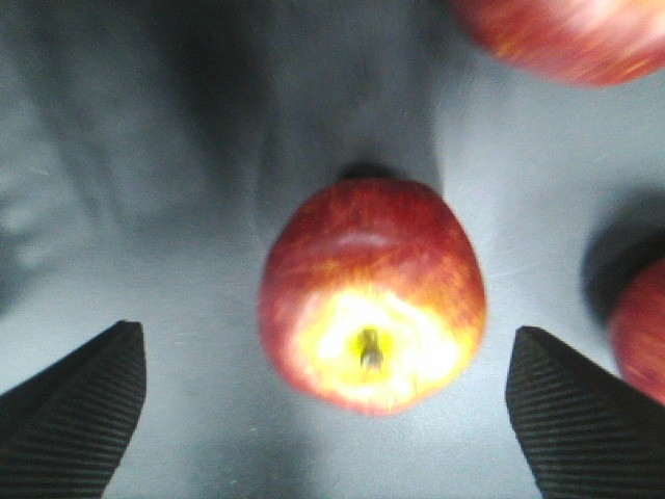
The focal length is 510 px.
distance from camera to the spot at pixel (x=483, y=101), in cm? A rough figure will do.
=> 21 centimetres
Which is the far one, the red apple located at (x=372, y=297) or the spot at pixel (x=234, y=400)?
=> the spot at pixel (x=234, y=400)
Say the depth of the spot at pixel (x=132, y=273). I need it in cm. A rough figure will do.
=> 24 centimetres
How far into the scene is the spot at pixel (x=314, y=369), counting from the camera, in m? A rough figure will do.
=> 0.15 metres
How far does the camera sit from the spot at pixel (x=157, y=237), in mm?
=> 232 millimetres
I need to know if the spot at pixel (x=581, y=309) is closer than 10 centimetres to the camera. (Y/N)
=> N
